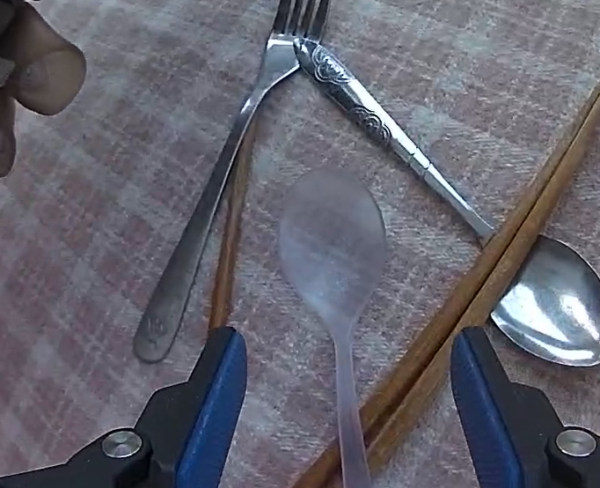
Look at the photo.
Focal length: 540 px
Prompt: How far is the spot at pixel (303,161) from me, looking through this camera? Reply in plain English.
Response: 19.9 centimeters, roughly.

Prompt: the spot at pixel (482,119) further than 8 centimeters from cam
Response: yes

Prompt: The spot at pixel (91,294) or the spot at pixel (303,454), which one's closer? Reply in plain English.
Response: It looks like the spot at pixel (303,454) is nearer.

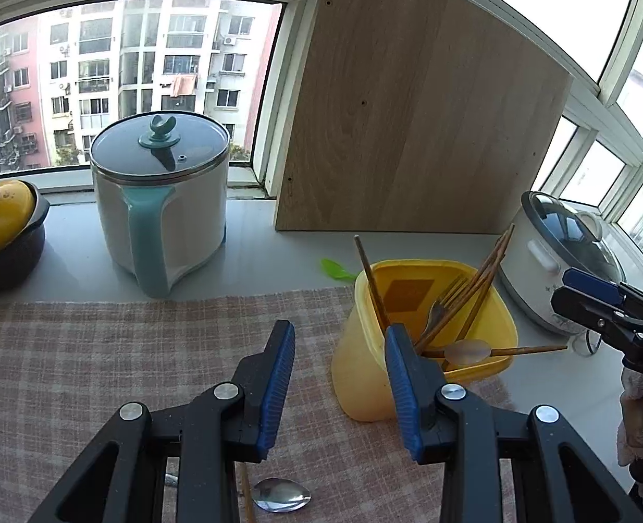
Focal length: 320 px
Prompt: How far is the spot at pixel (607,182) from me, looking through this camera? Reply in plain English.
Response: 101.8 centimeters, roughly.

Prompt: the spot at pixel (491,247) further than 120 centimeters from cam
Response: no

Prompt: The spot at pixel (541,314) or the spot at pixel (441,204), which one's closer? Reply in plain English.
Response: It looks like the spot at pixel (541,314) is nearer.

